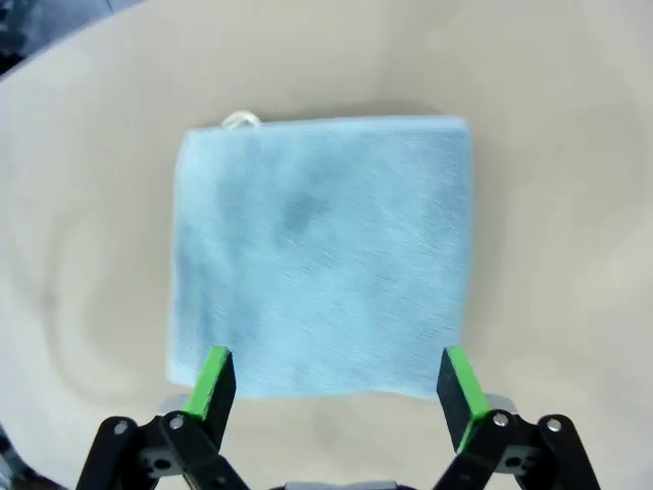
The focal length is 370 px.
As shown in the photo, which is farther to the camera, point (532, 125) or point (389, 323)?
point (389, 323)

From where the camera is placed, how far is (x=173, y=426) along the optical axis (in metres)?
0.088

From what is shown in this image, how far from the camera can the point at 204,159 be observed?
9.06 inches

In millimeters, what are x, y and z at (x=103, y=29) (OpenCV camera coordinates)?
(-179, -178, 216)

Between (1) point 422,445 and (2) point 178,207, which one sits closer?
(2) point 178,207

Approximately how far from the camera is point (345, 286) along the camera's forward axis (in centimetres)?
23.5

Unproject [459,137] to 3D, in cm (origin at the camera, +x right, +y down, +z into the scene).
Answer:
(7.6, -6.7, 19.9)

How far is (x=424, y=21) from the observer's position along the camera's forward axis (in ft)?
0.616

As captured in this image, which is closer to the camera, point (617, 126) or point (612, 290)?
point (617, 126)

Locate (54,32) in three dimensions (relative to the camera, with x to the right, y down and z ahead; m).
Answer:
(-1.234, -0.996, 1.107)

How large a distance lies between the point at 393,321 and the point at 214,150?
0.161 metres

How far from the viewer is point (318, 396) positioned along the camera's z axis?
0.884 feet

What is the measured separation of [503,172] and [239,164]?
16.5 centimetres

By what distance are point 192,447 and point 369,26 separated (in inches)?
8.90

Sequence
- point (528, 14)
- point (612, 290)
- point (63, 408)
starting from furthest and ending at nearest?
point (63, 408), point (612, 290), point (528, 14)

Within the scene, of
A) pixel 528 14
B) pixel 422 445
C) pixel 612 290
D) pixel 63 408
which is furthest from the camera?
pixel 63 408

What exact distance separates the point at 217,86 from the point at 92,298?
0.215m

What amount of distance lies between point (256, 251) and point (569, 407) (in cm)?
27.7

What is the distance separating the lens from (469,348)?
9.42 inches

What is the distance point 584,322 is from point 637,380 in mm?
100

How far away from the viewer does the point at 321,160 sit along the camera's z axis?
0.710ft

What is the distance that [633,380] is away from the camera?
8.82 inches

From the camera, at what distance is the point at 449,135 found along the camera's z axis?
20.0 centimetres
